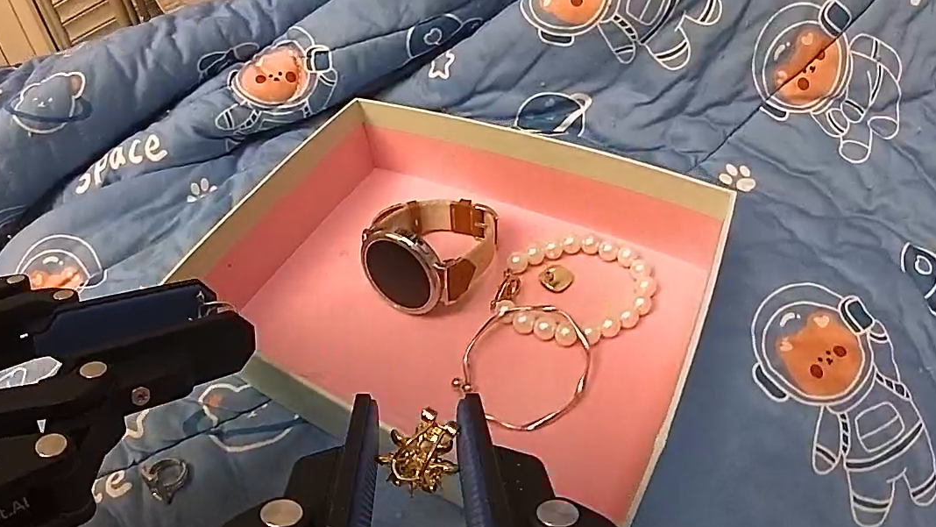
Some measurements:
1. Suppose you tipped the photo onto its side so its top edge faced right. Which of the gold brooch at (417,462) or the watch would sit nearer the right edge?
The watch
2. With only the camera's flash as light, would the watch receive less flash light than the gold brooch?
Yes
3. If the gripper traveled in a straight line from the camera to each object, which trip would be shorter, the watch or the gold brooch?
The gold brooch
